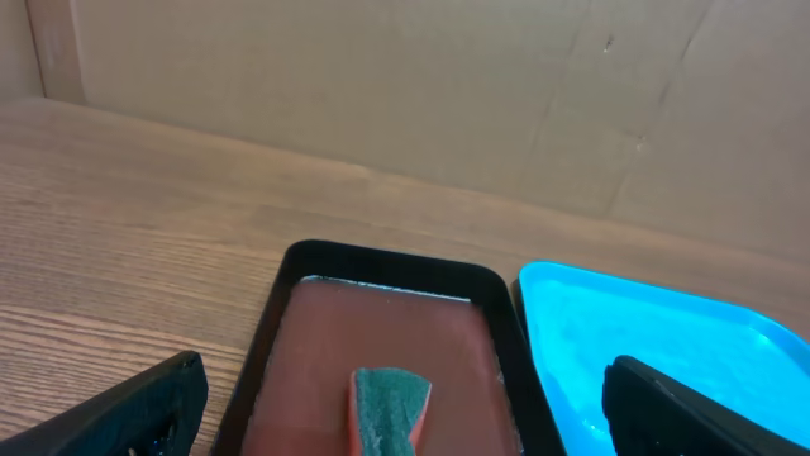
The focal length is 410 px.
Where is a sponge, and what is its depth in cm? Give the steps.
Location: (389, 392)
Opposite edges: (349, 411), (425, 411)
Size in the image = 425 − 349 = 76 px
Real size ≈ 4.6 cm
Depth = focal length × real size / size in the image = 410 × 4.6 / 76 = 24.8 cm
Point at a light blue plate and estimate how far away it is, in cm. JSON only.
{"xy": [600, 317], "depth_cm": 41.1}
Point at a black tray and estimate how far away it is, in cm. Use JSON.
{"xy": [322, 259], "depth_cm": 35.8}
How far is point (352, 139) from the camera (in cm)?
58.8
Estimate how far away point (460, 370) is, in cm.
31.2
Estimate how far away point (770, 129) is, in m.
0.57
